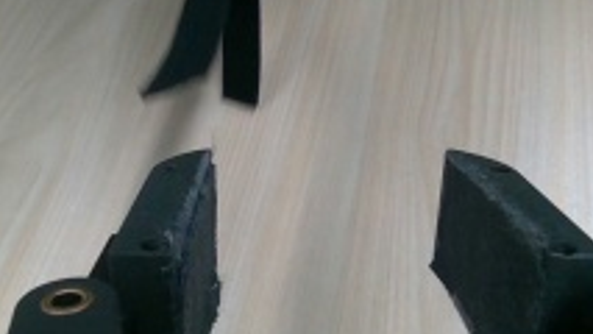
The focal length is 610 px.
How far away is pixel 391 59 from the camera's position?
0.262 metres

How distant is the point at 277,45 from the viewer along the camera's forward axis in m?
0.270

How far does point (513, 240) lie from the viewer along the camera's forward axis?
0.081 metres

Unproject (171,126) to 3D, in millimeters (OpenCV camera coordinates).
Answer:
(-52, -17, 247)

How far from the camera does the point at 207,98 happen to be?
0.254 metres

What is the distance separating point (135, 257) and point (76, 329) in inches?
0.45

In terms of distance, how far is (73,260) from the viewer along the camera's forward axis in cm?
21.4

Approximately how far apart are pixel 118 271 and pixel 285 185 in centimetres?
15.8

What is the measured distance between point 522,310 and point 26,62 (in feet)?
0.839

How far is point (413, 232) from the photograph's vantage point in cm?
21.5

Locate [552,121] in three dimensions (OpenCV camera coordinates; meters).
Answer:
(0.100, -0.018, 0.240)

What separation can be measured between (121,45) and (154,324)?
0.223 m

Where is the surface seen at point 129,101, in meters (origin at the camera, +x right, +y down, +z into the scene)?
(-0.072, -0.028, 0.256)

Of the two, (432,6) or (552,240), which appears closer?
(552,240)

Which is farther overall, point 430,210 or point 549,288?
point 430,210

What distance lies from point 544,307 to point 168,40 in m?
0.232

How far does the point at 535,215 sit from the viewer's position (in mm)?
82

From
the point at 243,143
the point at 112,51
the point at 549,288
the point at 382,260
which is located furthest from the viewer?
the point at 112,51

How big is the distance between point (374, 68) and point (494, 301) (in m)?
0.184

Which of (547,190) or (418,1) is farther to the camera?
(418,1)

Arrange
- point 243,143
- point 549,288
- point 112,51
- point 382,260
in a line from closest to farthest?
point 549,288, point 382,260, point 243,143, point 112,51

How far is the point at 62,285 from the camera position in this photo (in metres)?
0.072

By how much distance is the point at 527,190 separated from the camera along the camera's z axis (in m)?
0.090
